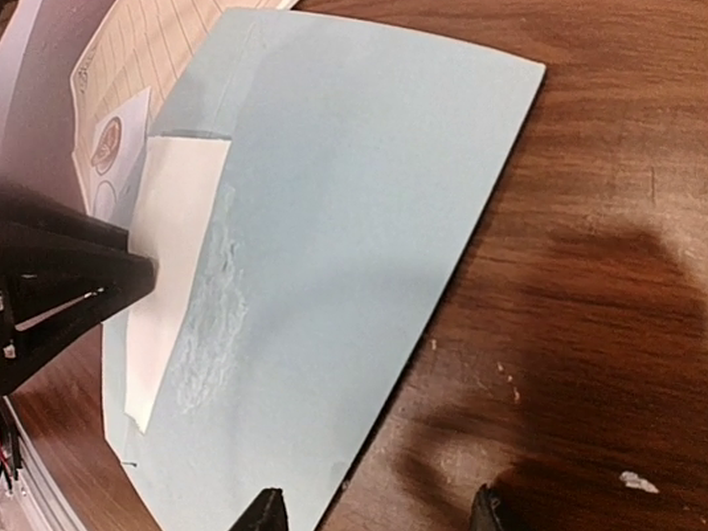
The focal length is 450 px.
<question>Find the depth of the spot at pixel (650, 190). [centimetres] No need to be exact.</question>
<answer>That's 8 cm.</answer>
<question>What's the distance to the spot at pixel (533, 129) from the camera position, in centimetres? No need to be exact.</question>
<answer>Depth: 9 cm.</answer>
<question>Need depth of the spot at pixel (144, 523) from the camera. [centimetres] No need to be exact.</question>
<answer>Its depth is about 19 cm.</answer>
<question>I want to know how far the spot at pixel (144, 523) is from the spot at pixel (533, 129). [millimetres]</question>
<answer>I get 237 mm.</answer>
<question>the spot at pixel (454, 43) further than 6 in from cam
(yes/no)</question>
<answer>no</answer>
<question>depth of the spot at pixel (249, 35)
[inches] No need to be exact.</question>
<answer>Roughly 6 in from the viewpoint.</answer>
